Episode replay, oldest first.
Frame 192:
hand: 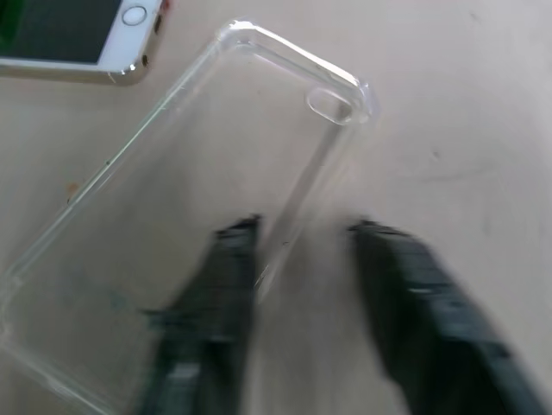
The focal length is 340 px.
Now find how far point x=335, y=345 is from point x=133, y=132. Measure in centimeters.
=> ~9.5 cm
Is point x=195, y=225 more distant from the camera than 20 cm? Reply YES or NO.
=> NO
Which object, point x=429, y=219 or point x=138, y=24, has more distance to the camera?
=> My answer is point x=138, y=24.
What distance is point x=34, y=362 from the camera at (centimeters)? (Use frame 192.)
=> It's roughly 8.9 cm from the lens.
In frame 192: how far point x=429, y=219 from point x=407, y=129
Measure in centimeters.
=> They're about 3.3 cm apart.
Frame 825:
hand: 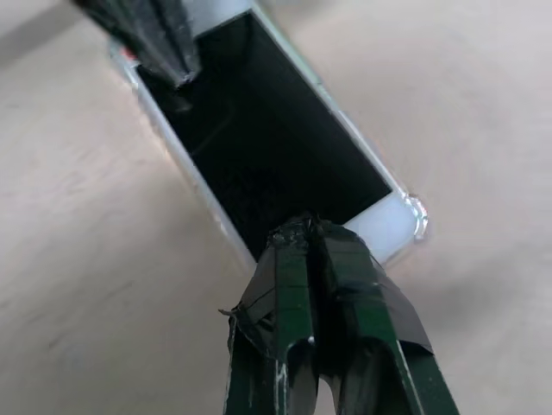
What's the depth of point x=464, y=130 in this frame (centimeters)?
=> The camera is 11.3 cm from point x=464, y=130.
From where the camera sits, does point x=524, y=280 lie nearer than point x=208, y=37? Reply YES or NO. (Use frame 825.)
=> YES
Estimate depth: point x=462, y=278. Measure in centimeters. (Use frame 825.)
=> Looks like 10.1 cm.
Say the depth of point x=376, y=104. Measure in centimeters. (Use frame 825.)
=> Looks like 11.7 cm.
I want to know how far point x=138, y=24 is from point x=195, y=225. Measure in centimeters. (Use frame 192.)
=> Estimated: 8.4 cm.
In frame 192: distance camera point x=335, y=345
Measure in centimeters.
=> About 9.0 cm from the camera.
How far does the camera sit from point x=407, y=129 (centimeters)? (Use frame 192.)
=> Around 11.7 cm.
